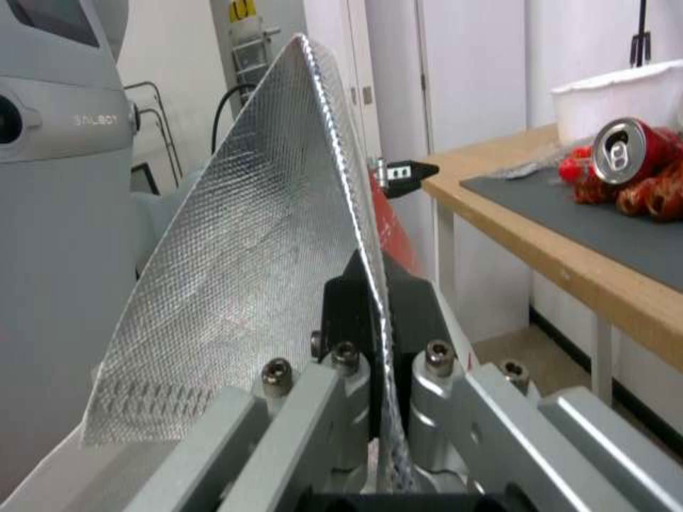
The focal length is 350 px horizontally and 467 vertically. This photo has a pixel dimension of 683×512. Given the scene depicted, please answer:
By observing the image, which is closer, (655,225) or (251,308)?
(251,308)

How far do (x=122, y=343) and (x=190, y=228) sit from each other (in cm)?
5.2

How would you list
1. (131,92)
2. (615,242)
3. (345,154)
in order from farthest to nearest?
(131,92)
(615,242)
(345,154)

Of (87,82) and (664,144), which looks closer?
(87,82)

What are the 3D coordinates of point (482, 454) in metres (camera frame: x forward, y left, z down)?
(0.076, -0.032, 0.033)

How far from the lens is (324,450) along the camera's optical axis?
0.08 meters

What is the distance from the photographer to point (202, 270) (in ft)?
0.56

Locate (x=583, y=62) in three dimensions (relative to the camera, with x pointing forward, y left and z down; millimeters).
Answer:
(1024, -736, -446)

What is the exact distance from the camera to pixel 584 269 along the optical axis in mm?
289

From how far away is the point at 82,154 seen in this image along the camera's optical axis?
243 mm

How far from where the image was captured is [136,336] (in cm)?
16.6

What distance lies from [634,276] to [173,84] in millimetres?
3017

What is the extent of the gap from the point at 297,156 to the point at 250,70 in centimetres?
324.0

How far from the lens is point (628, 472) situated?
6.3 cm

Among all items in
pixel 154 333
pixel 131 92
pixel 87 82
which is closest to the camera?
pixel 154 333

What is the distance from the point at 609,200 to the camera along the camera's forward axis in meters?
0.40

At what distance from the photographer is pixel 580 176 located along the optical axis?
44.4cm

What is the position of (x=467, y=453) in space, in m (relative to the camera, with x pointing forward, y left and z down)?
(0.081, -0.030, 0.035)

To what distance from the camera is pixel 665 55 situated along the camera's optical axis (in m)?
0.80

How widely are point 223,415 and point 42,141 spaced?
9.19 inches

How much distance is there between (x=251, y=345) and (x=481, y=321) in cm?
145.2

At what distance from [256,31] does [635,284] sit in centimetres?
336.7

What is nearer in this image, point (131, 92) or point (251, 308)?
point (251, 308)
